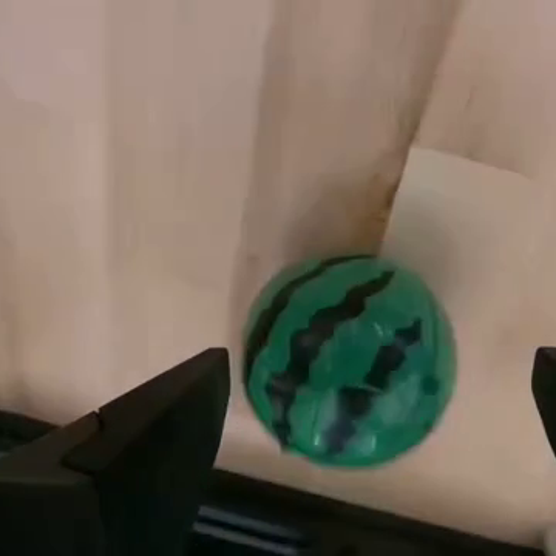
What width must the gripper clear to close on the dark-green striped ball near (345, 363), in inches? 2.2 inches
